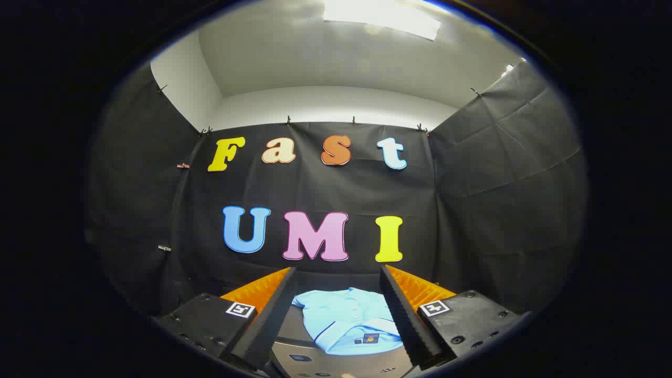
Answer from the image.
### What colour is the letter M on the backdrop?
The letter M is pinkish purple.

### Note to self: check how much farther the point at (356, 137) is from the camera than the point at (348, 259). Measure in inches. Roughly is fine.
11

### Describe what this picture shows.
A fisheye view shows a gripper with two dark jaws in front of a folded light blue garment, with colourful letters spelling "Fast UMI" on a black cloth backdrop behind it.

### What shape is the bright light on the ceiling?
Roughly rectangular

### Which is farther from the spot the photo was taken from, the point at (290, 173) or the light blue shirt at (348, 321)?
point at (290, 173)

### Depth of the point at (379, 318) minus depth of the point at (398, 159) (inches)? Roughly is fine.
-31

